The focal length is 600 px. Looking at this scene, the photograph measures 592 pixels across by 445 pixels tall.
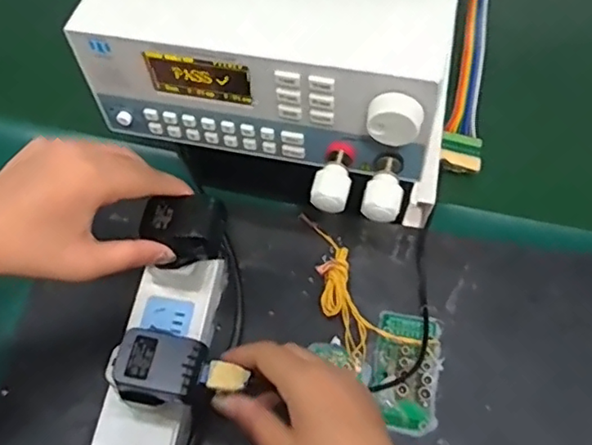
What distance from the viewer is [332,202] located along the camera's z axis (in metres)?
0.347

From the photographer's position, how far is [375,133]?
1.078 feet

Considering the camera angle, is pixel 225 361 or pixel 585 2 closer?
pixel 225 361

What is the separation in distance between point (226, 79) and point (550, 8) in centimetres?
56.2

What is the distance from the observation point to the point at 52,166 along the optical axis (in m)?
0.331

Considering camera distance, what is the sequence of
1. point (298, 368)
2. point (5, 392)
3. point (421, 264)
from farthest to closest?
point (421, 264), point (5, 392), point (298, 368)

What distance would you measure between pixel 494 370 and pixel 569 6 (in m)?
0.517

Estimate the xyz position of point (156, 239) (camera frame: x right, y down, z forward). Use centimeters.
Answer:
(-8.6, 1.0, 37.4)

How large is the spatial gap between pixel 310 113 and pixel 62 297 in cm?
24.6

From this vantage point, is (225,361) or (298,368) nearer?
(298,368)

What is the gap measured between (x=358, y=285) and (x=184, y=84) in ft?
0.666

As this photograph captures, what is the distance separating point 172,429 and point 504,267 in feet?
0.912

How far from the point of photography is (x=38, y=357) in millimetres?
439

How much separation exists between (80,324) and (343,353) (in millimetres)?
196

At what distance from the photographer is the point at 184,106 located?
375 millimetres

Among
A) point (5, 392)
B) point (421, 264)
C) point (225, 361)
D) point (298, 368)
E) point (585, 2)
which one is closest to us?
point (298, 368)

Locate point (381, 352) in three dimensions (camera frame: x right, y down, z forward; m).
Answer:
(0.062, 0.094, 0.439)

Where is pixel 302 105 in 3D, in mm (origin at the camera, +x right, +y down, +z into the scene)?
(4, -66, 342)

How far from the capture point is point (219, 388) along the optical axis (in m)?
0.354

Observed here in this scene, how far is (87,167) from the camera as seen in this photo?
32.9 centimetres

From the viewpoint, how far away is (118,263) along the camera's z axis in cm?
35.2

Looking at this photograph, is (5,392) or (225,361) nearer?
(225,361)

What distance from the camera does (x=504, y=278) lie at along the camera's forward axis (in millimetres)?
473
